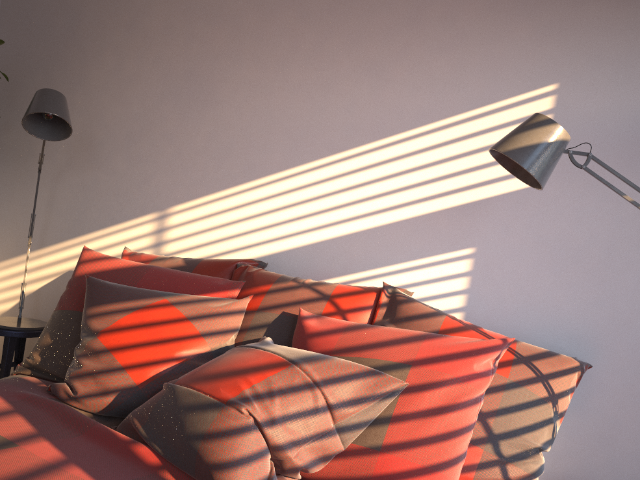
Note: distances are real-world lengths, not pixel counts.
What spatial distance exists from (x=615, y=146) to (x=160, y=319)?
1.71m

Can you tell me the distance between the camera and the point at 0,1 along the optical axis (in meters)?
3.62

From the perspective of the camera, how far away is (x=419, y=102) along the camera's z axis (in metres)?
2.38

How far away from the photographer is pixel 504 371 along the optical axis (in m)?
1.82

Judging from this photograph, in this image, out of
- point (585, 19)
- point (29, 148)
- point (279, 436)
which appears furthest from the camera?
point (29, 148)

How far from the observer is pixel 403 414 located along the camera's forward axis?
1549mm

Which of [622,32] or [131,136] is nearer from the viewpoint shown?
[622,32]

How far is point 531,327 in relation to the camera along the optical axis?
6.95 ft

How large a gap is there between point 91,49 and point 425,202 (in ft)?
6.93

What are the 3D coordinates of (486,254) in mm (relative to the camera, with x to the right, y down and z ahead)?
(644, 58, 2213)

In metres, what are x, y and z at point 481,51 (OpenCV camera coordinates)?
(0.63, -0.73, 2.29)

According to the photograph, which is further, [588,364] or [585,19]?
[585,19]

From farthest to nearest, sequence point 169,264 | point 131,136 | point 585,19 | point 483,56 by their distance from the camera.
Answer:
1. point 131,136
2. point 169,264
3. point 483,56
4. point 585,19

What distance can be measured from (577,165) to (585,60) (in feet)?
2.27

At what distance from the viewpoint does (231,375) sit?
1.54m

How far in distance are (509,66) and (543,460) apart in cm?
143

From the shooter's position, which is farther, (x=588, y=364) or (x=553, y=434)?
(x=588, y=364)

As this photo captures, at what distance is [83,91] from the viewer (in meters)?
3.25

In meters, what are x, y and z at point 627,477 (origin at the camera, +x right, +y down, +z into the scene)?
(1.06, 0.82, 1.94)

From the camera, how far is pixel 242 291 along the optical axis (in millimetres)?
2318

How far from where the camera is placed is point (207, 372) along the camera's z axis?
160cm

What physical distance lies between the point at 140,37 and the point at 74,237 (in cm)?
113

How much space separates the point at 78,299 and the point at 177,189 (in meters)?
0.87
